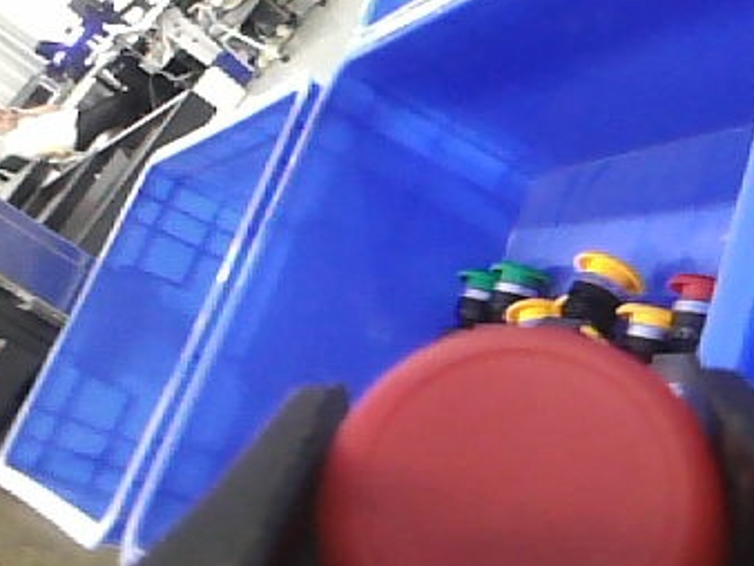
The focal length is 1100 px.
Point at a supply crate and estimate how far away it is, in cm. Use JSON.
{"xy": [72, 457], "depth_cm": 101.7}
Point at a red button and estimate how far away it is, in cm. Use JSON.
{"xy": [525, 535], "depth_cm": 9.5}
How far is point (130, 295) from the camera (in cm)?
106.3
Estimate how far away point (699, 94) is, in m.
0.57
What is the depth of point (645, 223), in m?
0.62
